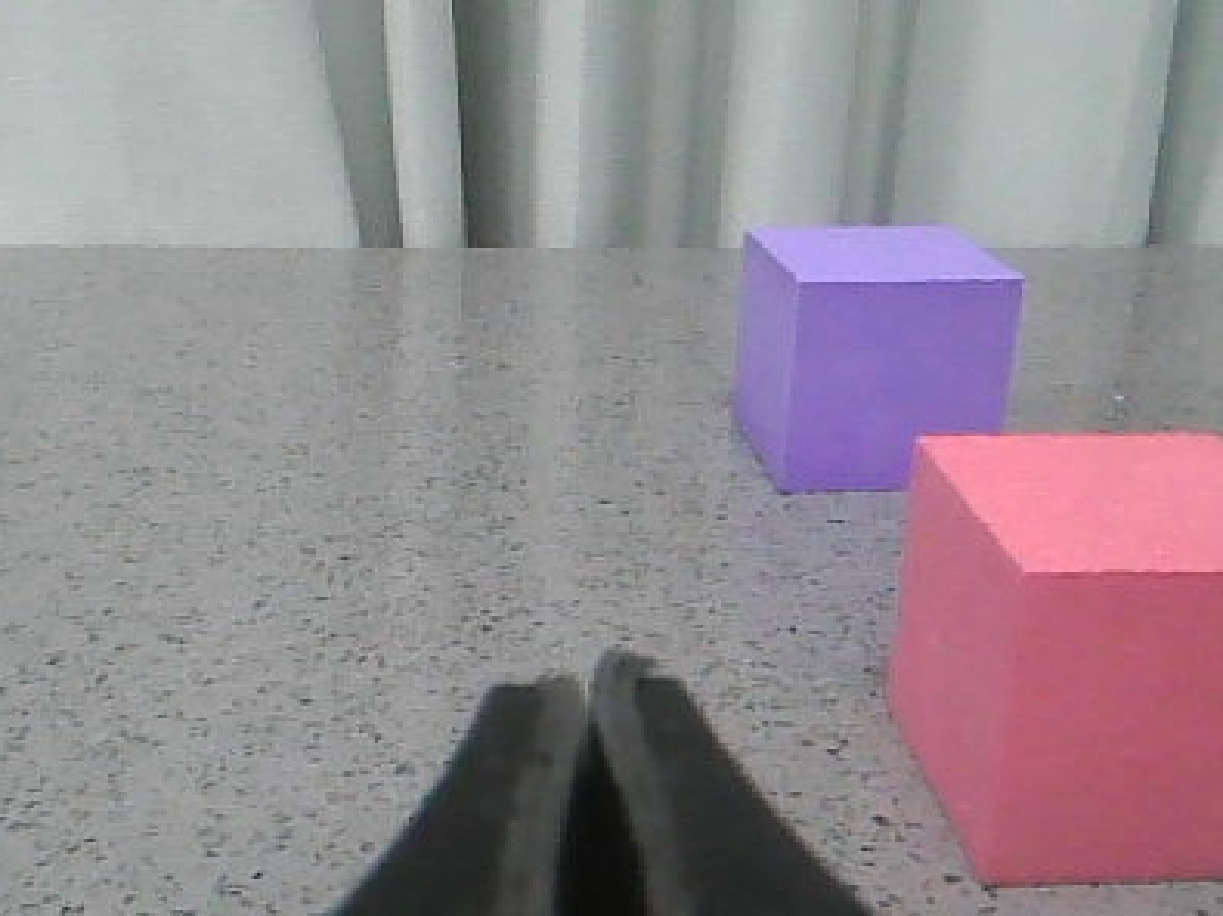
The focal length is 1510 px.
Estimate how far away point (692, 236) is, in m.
0.70
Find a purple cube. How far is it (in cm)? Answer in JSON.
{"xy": [877, 332], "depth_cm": 39.7}
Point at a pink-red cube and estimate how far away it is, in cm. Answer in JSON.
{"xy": [1131, 657], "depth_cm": 24.3}
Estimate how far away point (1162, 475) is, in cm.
27.5
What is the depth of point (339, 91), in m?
0.65
